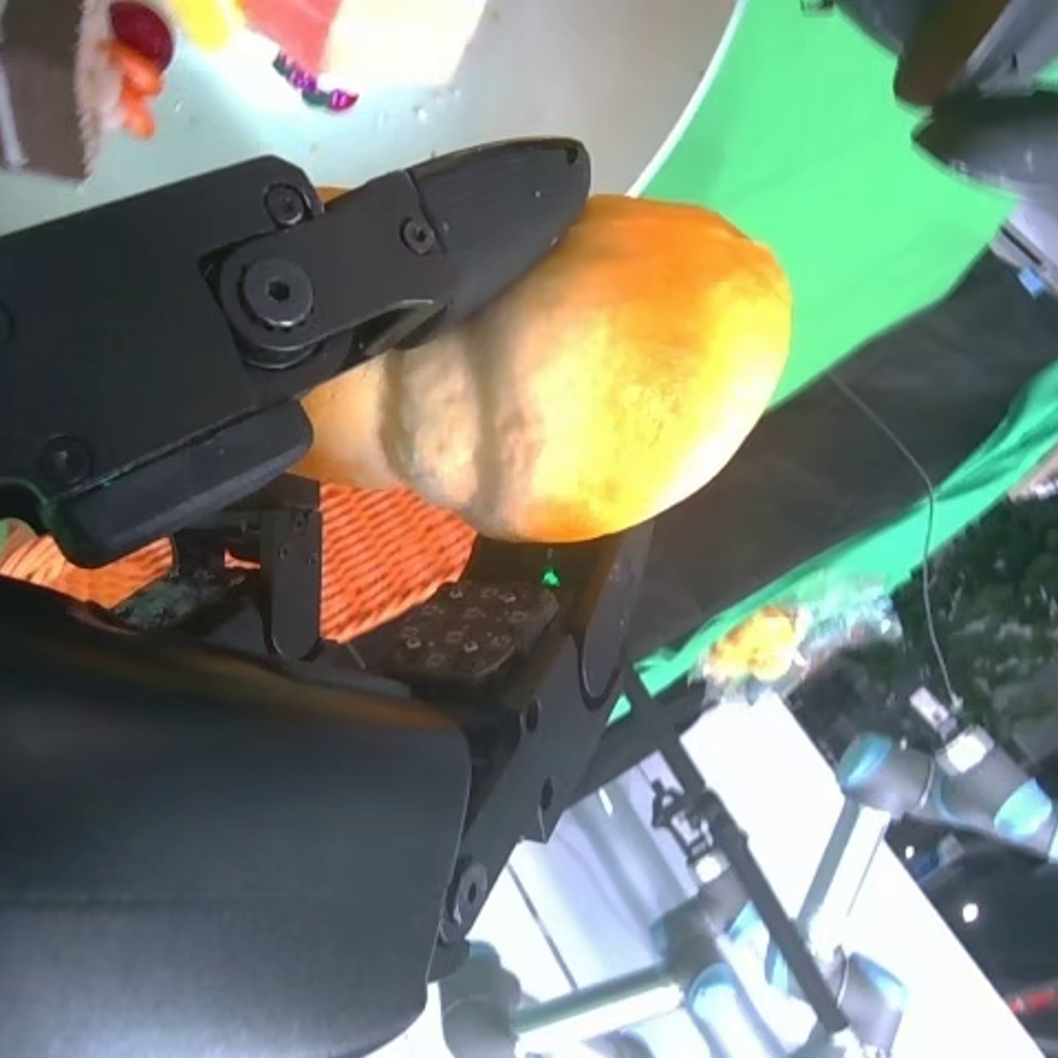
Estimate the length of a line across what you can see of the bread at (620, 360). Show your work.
Real span: about 5.6 cm
Endpoints: (424, 496), (772, 256)
Span in pixels = sqrt((772 - 424)^2 + (496 - 256)^2) = 423 px
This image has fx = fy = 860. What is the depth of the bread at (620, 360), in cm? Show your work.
Distance = focal length * real span / span in pixels = 860 * 5.6 / 423 = 11.4 cm
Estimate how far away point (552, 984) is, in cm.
169.1
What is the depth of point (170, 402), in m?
0.074
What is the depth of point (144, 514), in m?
0.074
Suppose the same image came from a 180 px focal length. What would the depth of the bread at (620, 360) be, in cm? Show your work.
Distance = focal length * real span / span in pixels = 180 * 5.6 / 423 = 2.4 cm
